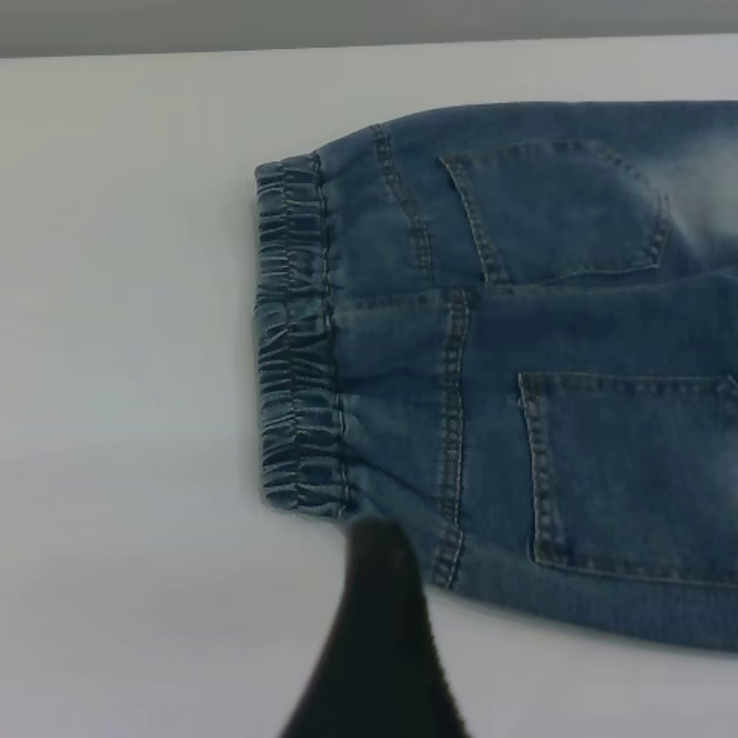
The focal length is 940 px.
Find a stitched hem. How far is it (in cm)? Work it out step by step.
Location: (302, 415)
Edge pixels: (258, 339), (333, 335)
Size in the image = √((333 − 258)² + (339 − 335)²) = 75 px
Actual size ≈ 4.3 cm
Distance = focal length × actual size ÷ size in the image = 940 × 4.3 ÷ 75 = 53.9 cm
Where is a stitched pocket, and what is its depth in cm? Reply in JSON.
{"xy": [634, 452], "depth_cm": 49.5}
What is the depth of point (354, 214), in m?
0.588
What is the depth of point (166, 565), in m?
0.467
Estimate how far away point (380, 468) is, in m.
0.487
